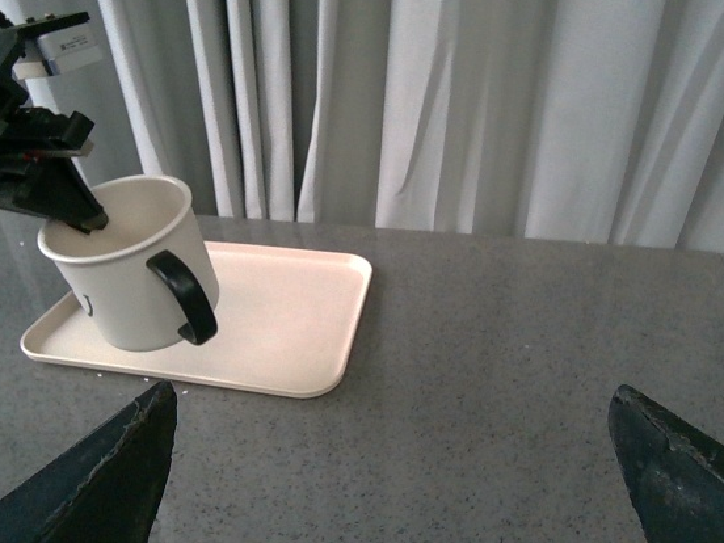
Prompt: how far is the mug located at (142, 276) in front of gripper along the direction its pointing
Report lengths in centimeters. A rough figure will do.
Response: Approximately 22 centimeters

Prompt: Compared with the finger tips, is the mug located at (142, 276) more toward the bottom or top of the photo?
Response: Top

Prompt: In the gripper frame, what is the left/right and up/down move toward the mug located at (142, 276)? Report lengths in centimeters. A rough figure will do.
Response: 14 centimeters left / 10 centimeters down

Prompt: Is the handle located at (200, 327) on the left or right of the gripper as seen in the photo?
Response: Left

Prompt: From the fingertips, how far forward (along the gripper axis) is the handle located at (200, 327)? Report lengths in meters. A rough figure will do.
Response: Approximately 0.22 meters

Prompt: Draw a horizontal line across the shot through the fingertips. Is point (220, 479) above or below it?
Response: Below

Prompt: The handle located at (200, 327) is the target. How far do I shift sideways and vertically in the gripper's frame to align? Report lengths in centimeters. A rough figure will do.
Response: 11 centimeters left / 14 centimeters down

